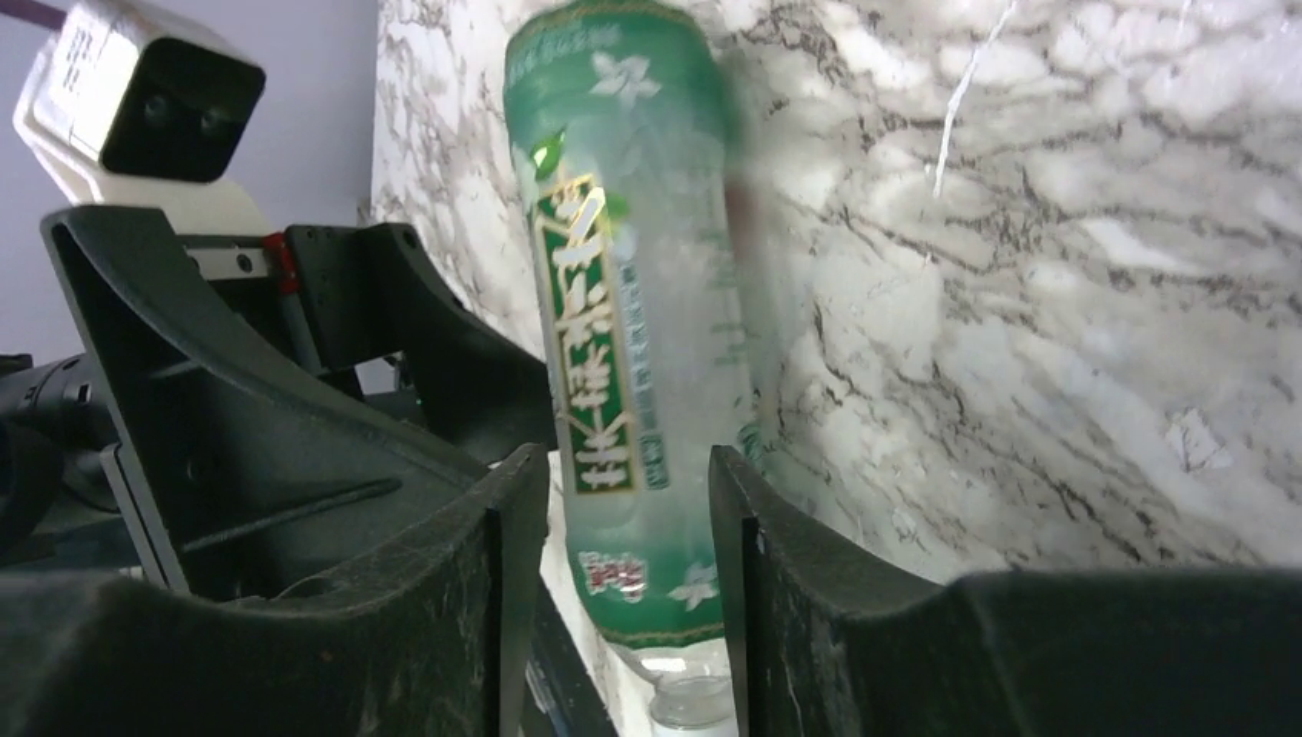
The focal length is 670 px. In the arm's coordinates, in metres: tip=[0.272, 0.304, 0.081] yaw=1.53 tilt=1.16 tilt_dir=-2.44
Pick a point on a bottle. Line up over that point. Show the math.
Bottle: at (621, 118)
Where the gripper would land: (837, 419)
Gap right in the image ≈ -0.026 m
Gap up in the image ≈ 0.079 m
Image right, in the arm's axes = (cos(yaw), sin(yaw)) = (cos(1.53), sin(1.53)) = (0.041, 0.999)
Image up, in the arm's axes = (-sin(yaw), cos(yaw)) = (-0.999, 0.041)
Move = gap right · image right + gap up · image up = -0.026 · (0.041, 0.999) + 0.079 · (-0.999, 0.041) = (-0.080, -0.023) m
Target = tip + move = (0.272, 0.304) + (-0.080, -0.023) = (0.192, 0.281) m
Distance to move = √((-0.080)² + (-0.023)²) = 0.083 m
Already lined up (within 0.02 m)? 0.083 ≥ 0.02, so no
